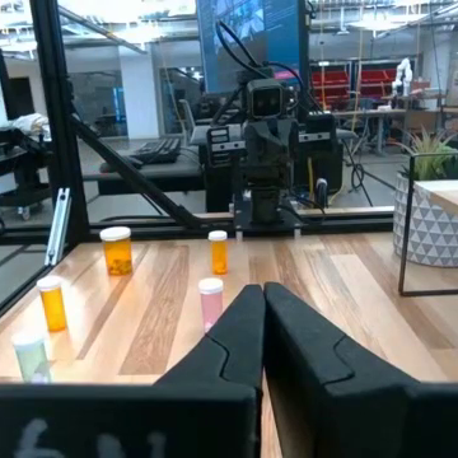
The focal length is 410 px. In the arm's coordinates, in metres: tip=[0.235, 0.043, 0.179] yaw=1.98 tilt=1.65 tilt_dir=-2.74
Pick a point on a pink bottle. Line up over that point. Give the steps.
Pink bottle: at (210, 285)
Going straight down, the gripper lands: below the image
Offset right in the image ≈ -0.035 m
Offset up in the image ≈ 0.314 m
Image right, in the arm's axes = (cos(yaw), sin(yaw)) = (cos(1.98), sin(1.98)) = (-0.398, 0.917)
Image up, in the arm's axes = (-sin(yaw), cos(yaw)) = (-0.917, -0.398)
Move = offset right * image right + offset up * image up = -0.035 * (-0.398, 0.917) + 0.314 * (-0.917, -0.398) = (-0.274, -0.157) m
Goal = tip + move = (0.235, 0.043) + (-0.274, -0.157) = (-0.039, -0.114) m
Length of the move = sqrt((-0.274)^2 + (-0.157)^2) = 0.316 m
Already lined up (within 0.02 m)? 0.316 >= 0.02, so no
